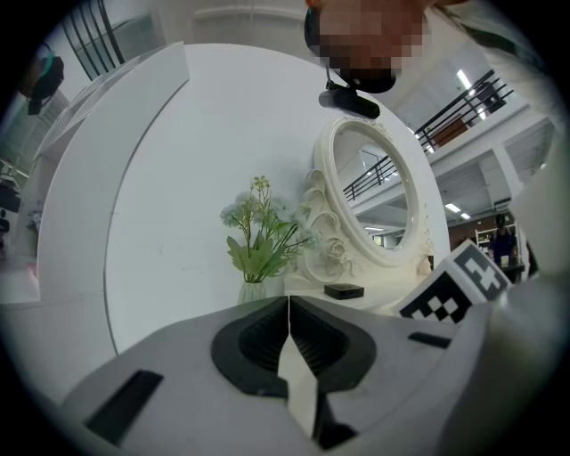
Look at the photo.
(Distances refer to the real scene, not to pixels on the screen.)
### How far apart, point to point, are the point at (215, 126) and the point at (292, 251)? No need to be exact. Answer in a sentence.
A string stretched from the point at (215, 126) to the point at (292, 251) would measure 50 cm.

### distance from the point at (279, 165) to the point at (192, 193)? No need to be exact. Answer in a sentence.
The straight-line distance between the point at (279, 165) and the point at (192, 193) is 26 cm.

### How far are the point at (295, 264) and the point at (272, 210) from each other? No need to be exact. Answer in a sentence.
The 3D distance between the point at (295, 264) and the point at (272, 210) comes to 18 cm.

### what is distance of the point at (192, 193) to the camera
No need to be exact. Answer in a sentence.
The z-distance from the camera to the point at (192, 193) is 32 cm.

### Depth to the point at (219, 198), please. No need to be exact. Answer in a sentence.
The point at (219, 198) has a depth from the camera of 33 cm.

### I need to know if the point at (215, 126) is closer than 62 cm to the camera.
Yes.

### Tell me how far into the scene the point at (272, 210) sits, measured from the camera. No need to be exact. Answer in a sentence.
Seen from the camera, the point at (272, 210) lies at a depth of 19 cm.

### The point at (279, 165) or the point at (292, 251): which one is farther away from the camera? Answer in a sentence.
Depth comparison of the point at (279, 165) and the point at (292, 251): the farther is the point at (279, 165).

